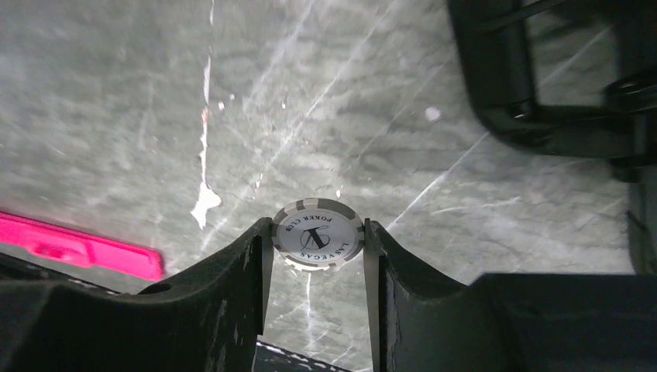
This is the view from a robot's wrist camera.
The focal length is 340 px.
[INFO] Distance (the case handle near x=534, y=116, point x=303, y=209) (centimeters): 10
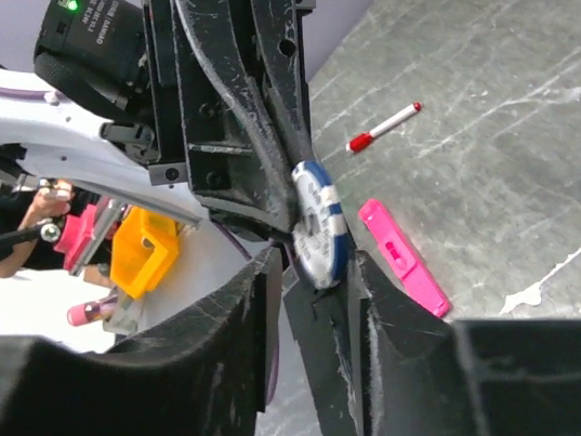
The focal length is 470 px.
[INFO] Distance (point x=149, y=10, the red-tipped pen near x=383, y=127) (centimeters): 39
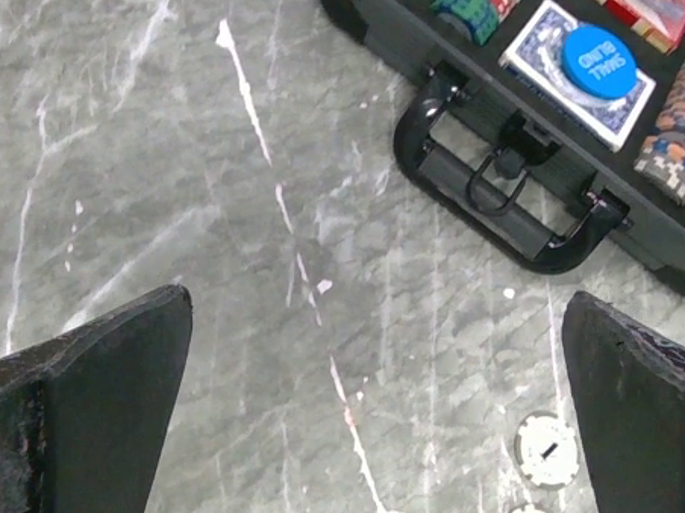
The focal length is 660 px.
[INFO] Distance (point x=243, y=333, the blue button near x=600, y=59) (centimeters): 26
